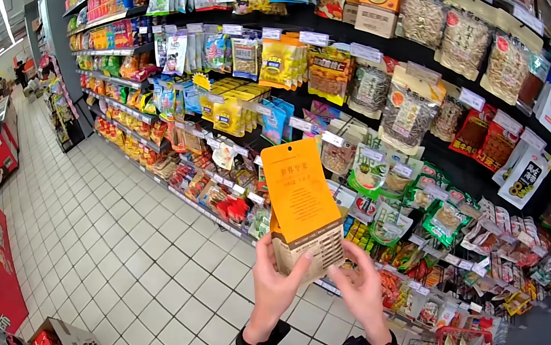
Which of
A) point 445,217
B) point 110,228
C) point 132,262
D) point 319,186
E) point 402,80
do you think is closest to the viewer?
point 319,186

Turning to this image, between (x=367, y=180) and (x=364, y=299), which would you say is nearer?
(x=364, y=299)

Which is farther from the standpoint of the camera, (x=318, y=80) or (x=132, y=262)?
(x=132, y=262)

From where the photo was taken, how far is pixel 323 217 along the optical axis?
1.236 feet

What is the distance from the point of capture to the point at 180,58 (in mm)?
1000

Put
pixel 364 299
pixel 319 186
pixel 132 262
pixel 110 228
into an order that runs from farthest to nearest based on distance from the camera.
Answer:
1. pixel 110 228
2. pixel 132 262
3. pixel 319 186
4. pixel 364 299

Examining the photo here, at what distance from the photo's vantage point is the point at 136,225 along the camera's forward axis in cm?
174.1

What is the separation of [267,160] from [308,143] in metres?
0.085

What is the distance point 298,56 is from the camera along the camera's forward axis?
819 mm

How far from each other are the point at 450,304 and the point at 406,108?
1.388 metres

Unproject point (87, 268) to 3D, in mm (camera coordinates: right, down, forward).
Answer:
(-1541, 750, 1406)

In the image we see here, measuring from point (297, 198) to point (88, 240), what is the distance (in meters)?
2.134

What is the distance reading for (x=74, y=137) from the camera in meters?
2.466

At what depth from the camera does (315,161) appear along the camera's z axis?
1.323 feet

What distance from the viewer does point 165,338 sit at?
1148mm

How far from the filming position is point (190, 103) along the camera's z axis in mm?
1326

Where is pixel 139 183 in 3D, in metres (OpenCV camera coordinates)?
(-1.348, 0.094, 2.118)

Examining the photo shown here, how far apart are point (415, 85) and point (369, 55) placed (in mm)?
180

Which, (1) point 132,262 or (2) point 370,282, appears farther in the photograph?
(1) point 132,262

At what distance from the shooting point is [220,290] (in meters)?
1.459

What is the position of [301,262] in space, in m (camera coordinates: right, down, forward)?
(0.040, 0.136, 0.347)

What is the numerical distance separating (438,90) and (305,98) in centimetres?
62.8

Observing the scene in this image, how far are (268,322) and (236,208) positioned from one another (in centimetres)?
129.0
